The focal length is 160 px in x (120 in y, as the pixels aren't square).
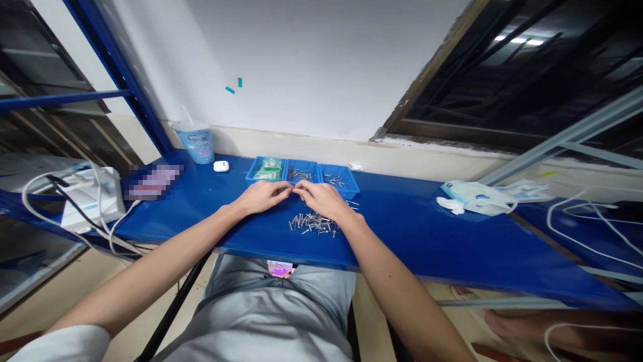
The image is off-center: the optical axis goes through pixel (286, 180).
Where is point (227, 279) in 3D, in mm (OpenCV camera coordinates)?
(-158, 351, 421)

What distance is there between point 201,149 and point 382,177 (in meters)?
0.605

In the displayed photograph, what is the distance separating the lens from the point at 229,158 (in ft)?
1.953

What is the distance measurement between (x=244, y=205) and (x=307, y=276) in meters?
0.379

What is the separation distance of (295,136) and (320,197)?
0.299m

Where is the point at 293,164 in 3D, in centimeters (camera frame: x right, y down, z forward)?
(2.1, -6.6, 50.3)

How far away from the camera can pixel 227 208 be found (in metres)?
0.317

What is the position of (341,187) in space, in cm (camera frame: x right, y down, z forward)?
(15.8, 2.8, 46.3)

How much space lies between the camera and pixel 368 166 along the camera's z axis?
568mm

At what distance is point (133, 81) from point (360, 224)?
2.238 feet

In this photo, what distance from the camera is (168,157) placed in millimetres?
568

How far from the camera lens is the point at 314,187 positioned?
323 mm

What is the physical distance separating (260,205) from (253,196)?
2.5cm

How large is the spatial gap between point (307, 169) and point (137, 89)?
53.5 centimetres

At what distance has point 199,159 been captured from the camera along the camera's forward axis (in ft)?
1.575

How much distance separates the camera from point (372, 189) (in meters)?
0.566

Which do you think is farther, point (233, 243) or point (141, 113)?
point (141, 113)

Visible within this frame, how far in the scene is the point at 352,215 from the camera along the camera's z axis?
1.015ft

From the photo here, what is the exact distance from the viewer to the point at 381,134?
48.5cm
